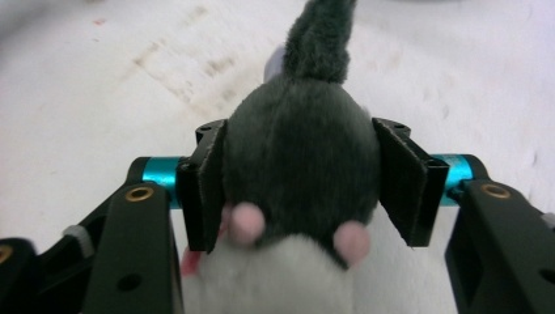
Question: Check which of the grey plush toy @ column 301, row 151 and pixel column 37, row 202 is farther from the camera.
Answer: Looks like pixel column 37, row 202.

Question: Check which of pixel column 363, row 29 and pixel column 199, row 175 is farther from the camera.
Answer: Looks like pixel column 363, row 29.

Question: Check which of pixel column 454, row 115 and pixel column 327, row 117 is farther from the camera.
Answer: Looks like pixel column 454, row 115.

Question: Check which of pixel column 363, row 100 and pixel column 308, row 136 is farther from the camera.
Answer: Looks like pixel column 363, row 100.

Question: The grey plush toy @ column 301, row 151 to pixel column 363, row 100, how far?
Answer: Close to 9.3 cm.

